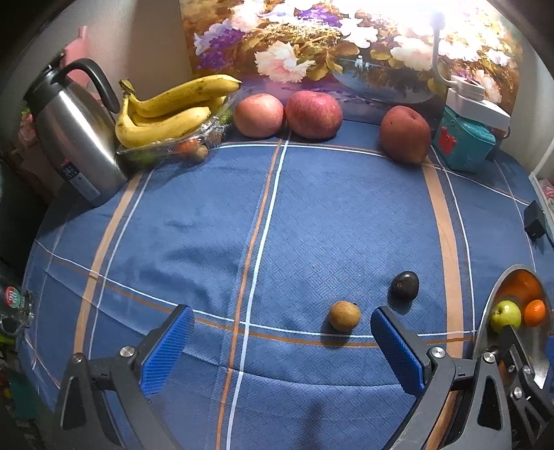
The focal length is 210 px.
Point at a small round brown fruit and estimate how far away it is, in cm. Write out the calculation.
Location: (343, 316)
Edges: (332, 328), (355, 303)
Size in pixels = √((355 − 332)² + (328 − 303)²) = 34 px
Real size ≈ 2.6 cm
Depth = focal length × real size ÷ size in pixels = 210 × 2.6 ÷ 34 = 16.1 cm
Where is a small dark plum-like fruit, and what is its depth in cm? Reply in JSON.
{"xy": [404, 285], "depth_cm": 15.9}
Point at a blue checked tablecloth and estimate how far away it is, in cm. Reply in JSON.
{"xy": [194, 222], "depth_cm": 22.8}
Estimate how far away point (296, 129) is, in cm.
26.2
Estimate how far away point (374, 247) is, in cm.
19.4
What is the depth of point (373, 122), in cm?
28.5
